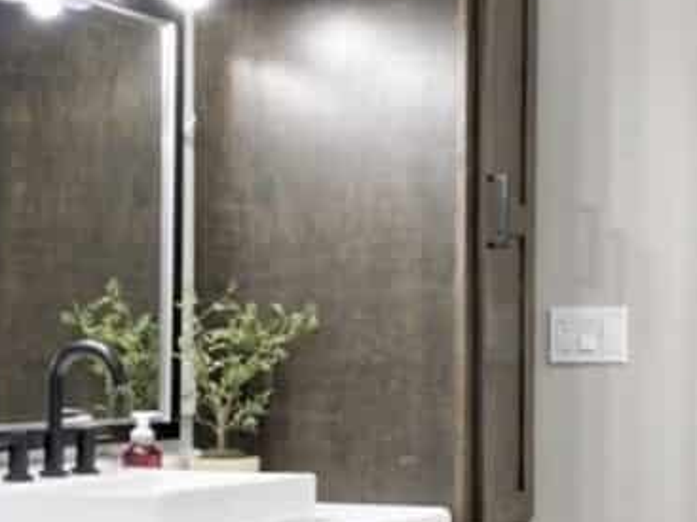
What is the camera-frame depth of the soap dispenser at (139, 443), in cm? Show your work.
Edges: (141, 412), (141, 468)
True span parallel to the image plane ≈ 9.6 cm
Span in pixels = 468 - 412 = 56 px
Focal length ≈ 2030 px
Distance = focal length * true span / span in pixels = 2030 * 9.6 / 56 = 348.0 cm
